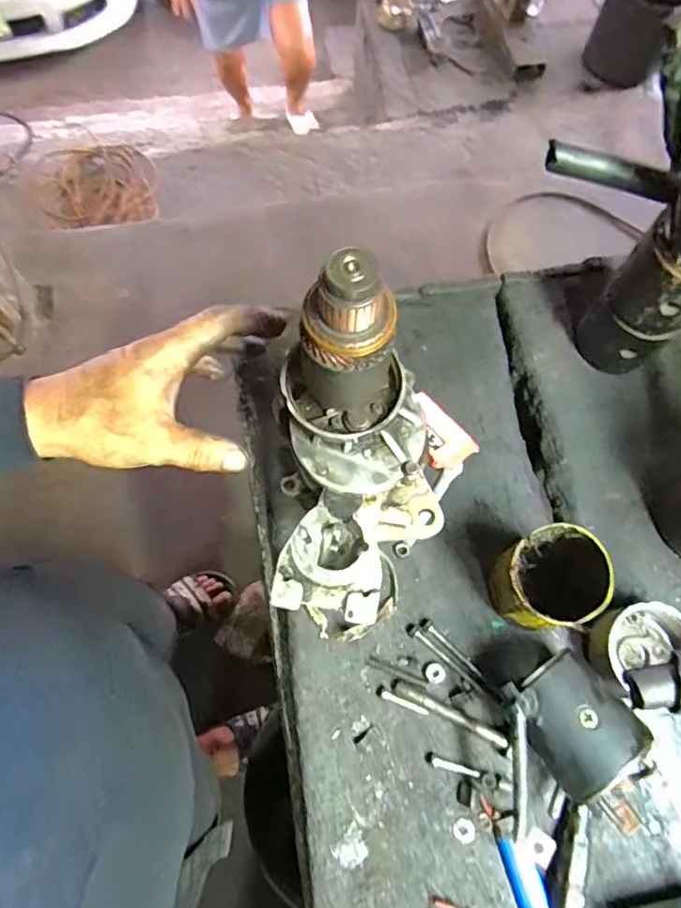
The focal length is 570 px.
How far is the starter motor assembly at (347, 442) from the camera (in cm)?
39.1
